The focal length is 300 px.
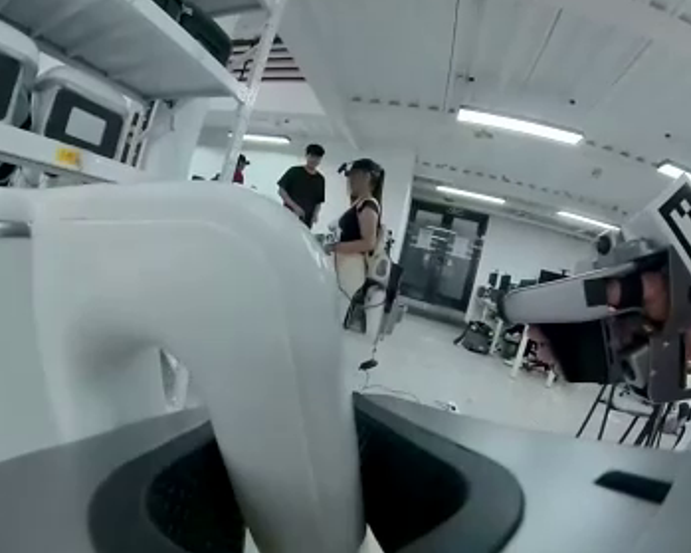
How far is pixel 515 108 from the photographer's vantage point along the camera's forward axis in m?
2.793

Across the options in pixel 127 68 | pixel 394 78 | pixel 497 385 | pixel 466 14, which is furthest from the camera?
pixel 497 385

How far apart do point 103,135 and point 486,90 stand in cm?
336.3

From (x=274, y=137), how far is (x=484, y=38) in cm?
344.2

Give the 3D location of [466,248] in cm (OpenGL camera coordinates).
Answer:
(233.5, 50.4, -567.0)

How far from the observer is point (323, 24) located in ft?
7.139

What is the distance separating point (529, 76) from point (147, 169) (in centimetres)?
322.9

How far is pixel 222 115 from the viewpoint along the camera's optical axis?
165.76 inches

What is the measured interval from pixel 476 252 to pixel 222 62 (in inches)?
220.56

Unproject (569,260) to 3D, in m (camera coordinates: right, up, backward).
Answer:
(4.513, 0.228, -5.463)

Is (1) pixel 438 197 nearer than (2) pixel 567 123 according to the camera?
No

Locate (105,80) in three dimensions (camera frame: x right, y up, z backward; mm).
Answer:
(-991, 822, -851)

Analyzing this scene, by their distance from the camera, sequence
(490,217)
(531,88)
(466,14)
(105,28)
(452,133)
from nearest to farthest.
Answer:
(105,28) < (466,14) < (531,88) < (452,133) < (490,217)

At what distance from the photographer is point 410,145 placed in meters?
4.495

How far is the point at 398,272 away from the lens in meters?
4.434

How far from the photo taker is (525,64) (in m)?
2.145

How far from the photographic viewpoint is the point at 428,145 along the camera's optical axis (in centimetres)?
435.2

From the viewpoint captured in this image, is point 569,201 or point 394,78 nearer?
point 394,78

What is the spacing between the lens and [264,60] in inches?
39.09

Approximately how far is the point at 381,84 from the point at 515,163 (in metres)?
2.528

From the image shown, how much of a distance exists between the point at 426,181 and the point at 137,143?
4.996 metres

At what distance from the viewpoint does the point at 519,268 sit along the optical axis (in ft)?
18.462

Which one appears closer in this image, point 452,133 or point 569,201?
point 452,133
